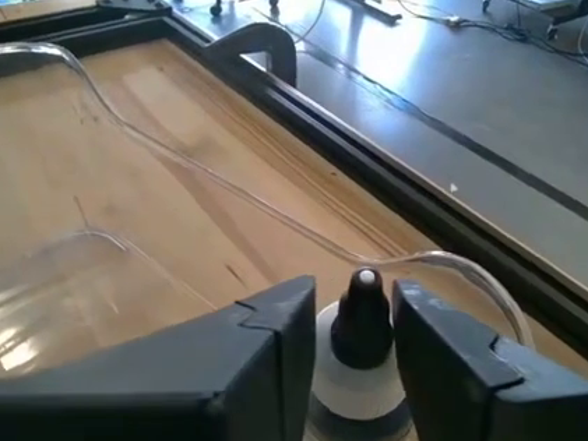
What's the distance between the spot at pixel <462, 140> and the spot at pixel <497, 237>? Answer in m. A rough figure will do.
Answer:
1.7
Say the depth of the spot at pixel <432, 49>. Answer in m. A rough figure will do.
Answer:
2.4
I want the one farther from the camera, the spot at pixel <136, 88> or the spot at pixel <457, 36>.
Answer:
spot at pixel <457, 36>
Is the spot at pixel <497, 237> more in the foreground than the spot at pixel <462, 140>? Answer yes or no.
Answer:
yes
Let me know the depth of the spot at pixel <559, 45>. Answer in m. A rough figure will do.
Answer:
2.4
Checking: how far is the spot at pixel <520, 218> from my camera right now? Answer in m. A rough figure will do.
Answer:
1.5
For the log: distance between the spot at pixel <457, 36> and the spot at pixel <136, 88>? Answer in m. A rough figure will do.
Answer:
2.5
